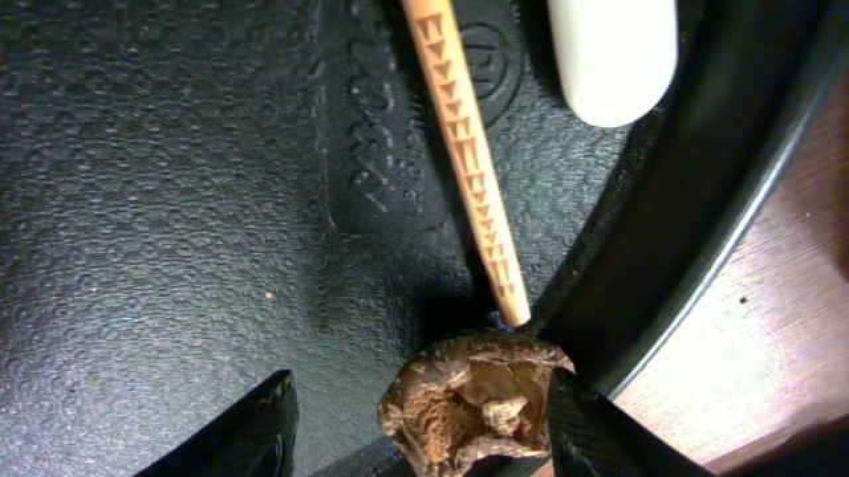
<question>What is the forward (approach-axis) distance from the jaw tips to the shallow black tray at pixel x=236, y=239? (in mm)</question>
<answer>About 11 millimeters.</answer>
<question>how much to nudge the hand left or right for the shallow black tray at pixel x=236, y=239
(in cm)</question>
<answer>Around 3.9 centimeters to the left.</answer>
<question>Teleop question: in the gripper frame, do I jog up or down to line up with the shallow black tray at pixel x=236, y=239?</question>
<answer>Move up.</answer>
